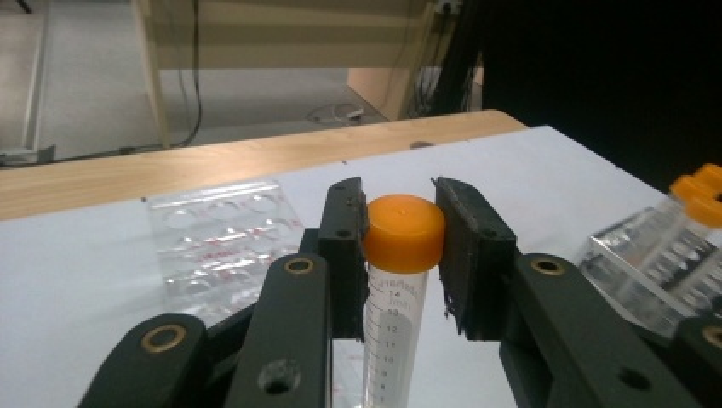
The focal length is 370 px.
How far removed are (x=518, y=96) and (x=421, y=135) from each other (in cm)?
99.2

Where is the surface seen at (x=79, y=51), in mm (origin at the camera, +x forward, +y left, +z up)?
(2099, 1610, 873)

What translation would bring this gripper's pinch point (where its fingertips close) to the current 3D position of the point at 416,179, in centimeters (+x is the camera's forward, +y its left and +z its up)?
(30.3, -5.3, 3.0)

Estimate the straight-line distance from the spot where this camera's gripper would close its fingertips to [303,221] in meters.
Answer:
0.224

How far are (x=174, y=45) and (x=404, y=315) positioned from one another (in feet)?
4.838

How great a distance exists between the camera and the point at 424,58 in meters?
1.800

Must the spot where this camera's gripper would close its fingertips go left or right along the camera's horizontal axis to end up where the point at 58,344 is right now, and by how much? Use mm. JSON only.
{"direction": "left", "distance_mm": 184}

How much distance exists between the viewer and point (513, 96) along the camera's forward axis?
1378 millimetres

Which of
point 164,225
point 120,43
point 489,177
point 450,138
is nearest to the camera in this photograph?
point 164,225

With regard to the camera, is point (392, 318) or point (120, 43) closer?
point (392, 318)

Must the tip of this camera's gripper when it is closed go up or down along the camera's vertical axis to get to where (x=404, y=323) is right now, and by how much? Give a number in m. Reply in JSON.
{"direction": "down", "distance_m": 0.030}

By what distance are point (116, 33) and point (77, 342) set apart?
9.510 ft

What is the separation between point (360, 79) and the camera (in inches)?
87.21

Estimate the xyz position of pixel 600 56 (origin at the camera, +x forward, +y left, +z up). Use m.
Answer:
(1.068, -0.699, 0.429)

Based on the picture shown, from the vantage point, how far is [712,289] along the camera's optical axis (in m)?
0.242

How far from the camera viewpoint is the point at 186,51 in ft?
4.274

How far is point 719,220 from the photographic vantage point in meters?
0.213

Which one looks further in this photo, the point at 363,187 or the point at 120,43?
the point at 120,43

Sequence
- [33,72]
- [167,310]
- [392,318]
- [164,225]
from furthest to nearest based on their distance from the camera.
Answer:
[33,72]
[164,225]
[167,310]
[392,318]

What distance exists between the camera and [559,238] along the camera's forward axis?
1.238ft

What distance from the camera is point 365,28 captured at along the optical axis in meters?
1.570

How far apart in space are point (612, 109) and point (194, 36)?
1.361 meters

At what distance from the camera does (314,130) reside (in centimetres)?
183.9

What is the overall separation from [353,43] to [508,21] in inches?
24.58

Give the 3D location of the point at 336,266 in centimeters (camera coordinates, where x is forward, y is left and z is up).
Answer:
(7.1, 0.5, -1.2)

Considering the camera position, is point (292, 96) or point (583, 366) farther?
point (292, 96)

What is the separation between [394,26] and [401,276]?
1.742 metres
